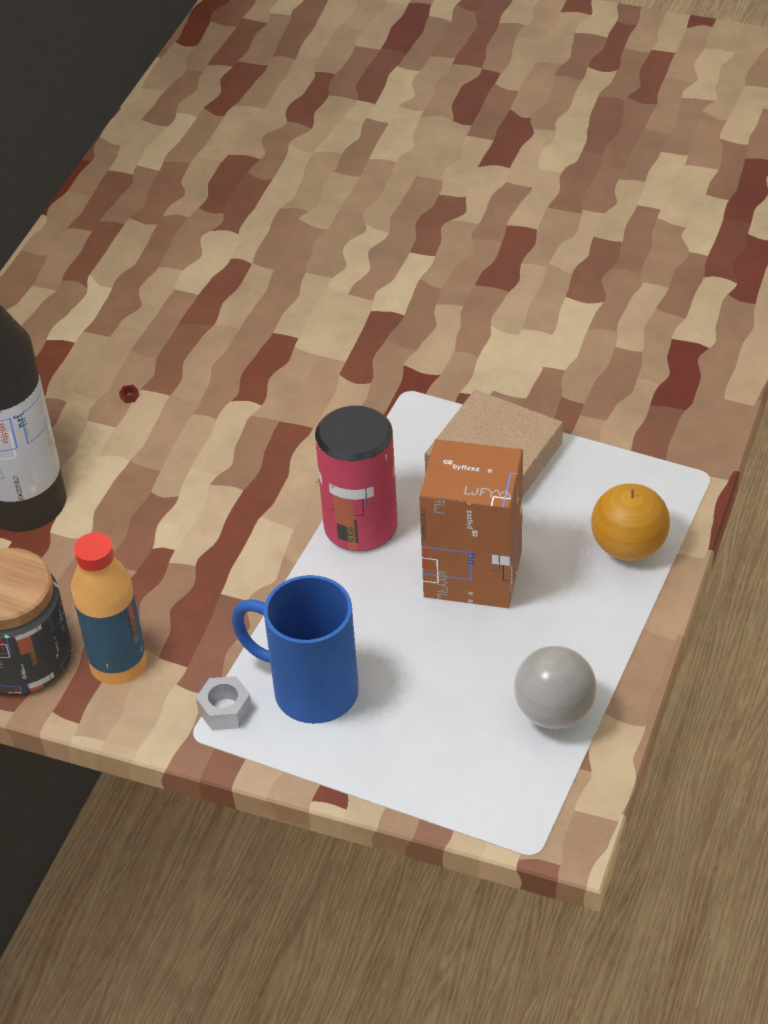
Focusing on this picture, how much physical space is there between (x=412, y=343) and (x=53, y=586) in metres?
0.48

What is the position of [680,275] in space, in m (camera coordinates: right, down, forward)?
(0.295, -0.235, 2.020)

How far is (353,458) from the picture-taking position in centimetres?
169.8

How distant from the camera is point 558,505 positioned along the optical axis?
181.4 cm

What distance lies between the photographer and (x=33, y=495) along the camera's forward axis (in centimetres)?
179.4

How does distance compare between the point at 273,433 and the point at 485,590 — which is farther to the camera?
the point at 273,433

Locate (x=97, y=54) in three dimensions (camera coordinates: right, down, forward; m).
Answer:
(-0.306, -0.489, 2.169)

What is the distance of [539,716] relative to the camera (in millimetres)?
1613

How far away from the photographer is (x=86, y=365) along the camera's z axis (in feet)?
6.45

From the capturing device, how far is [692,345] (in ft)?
6.40

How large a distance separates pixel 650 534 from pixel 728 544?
1178mm

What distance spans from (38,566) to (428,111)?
0.81 m

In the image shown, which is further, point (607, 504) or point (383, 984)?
point (383, 984)

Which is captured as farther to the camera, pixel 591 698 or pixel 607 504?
pixel 607 504

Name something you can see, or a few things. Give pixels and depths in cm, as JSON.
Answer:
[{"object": "can", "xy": [357, 477], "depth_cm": 171.3}, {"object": "ball", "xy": [555, 687], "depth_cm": 160.0}]

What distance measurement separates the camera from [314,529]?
180.8 centimetres

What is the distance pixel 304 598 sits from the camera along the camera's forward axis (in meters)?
1.65

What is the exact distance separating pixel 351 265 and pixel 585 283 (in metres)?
0.24
